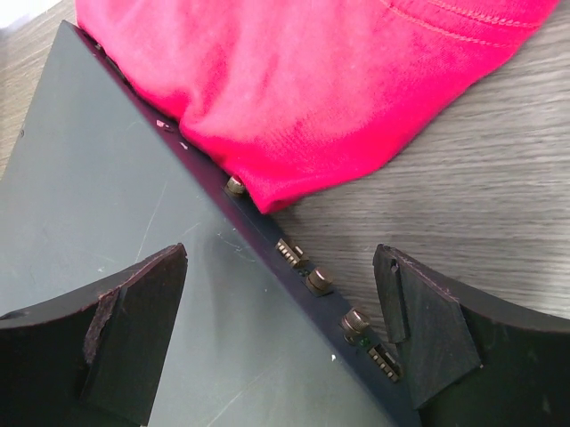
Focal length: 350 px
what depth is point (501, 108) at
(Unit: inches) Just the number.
5.5
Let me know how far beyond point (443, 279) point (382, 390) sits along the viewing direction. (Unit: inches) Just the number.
0.9
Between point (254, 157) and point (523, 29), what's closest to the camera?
point (523, 29)
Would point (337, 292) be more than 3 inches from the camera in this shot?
yes
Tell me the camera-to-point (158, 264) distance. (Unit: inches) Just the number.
4.6
